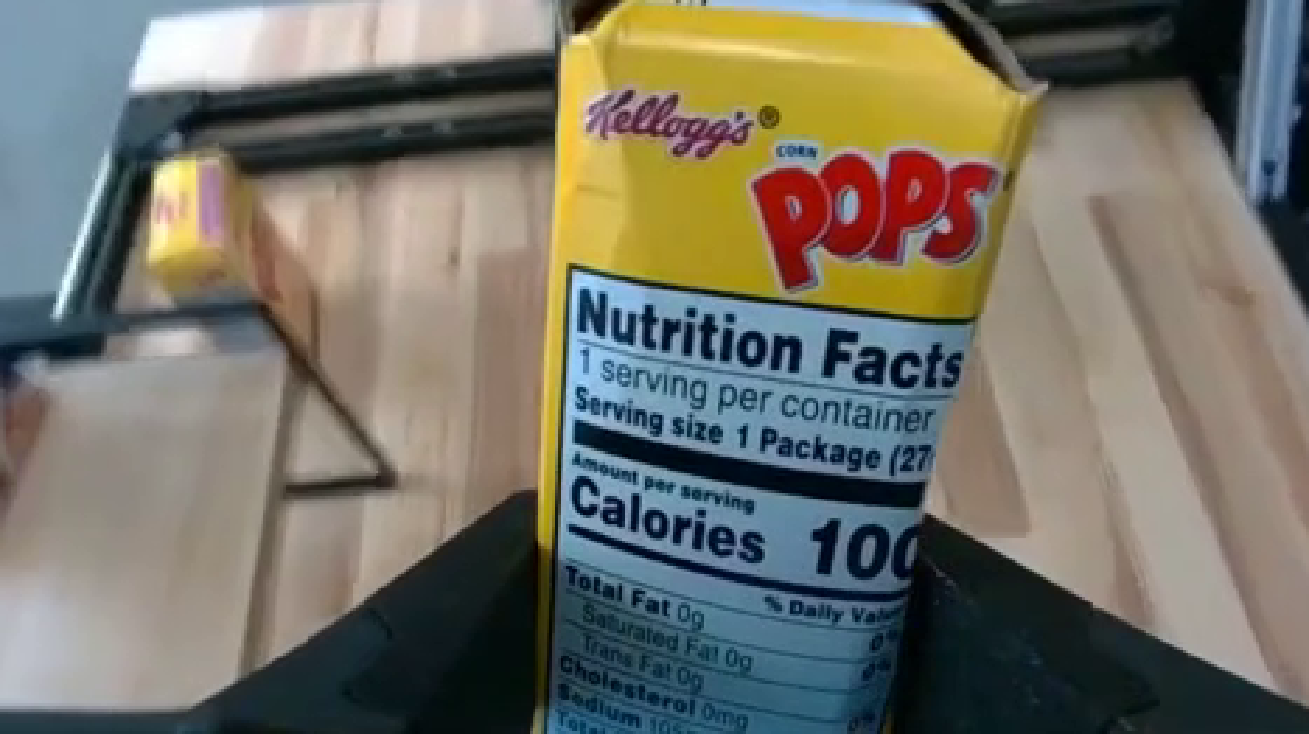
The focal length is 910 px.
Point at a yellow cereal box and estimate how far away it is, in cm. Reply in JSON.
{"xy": [800, 102], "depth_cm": 7.0}
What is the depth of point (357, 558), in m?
0.494
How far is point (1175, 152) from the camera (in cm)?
58.1
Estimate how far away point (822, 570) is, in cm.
8.0
